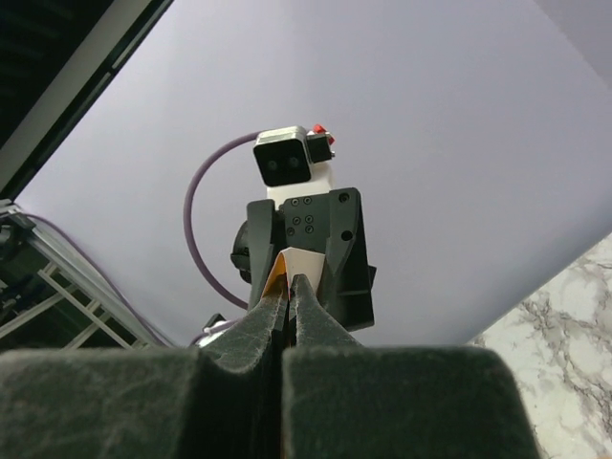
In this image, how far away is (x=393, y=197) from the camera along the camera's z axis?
788 mm

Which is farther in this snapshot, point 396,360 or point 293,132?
point 293,132

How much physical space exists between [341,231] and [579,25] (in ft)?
2.313

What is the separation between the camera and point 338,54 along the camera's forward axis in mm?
720

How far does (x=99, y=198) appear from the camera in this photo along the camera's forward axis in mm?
818

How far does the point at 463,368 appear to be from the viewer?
0.033 meters

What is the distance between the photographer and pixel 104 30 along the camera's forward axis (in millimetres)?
2214

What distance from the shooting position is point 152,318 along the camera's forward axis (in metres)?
0.887

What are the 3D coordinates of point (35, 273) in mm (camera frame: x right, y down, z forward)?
(-1868, 286, 2533)

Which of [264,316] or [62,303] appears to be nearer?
[264,316]

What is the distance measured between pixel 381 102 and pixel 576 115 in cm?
38.4

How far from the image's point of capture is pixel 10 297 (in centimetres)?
239.0

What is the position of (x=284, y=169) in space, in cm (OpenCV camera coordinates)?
(-2.0, -5.2, 31.1)

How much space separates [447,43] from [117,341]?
2.693 m

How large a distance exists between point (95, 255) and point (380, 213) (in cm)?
65.1

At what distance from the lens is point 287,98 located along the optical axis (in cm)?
74.5

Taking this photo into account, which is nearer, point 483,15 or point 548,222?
point 483,15
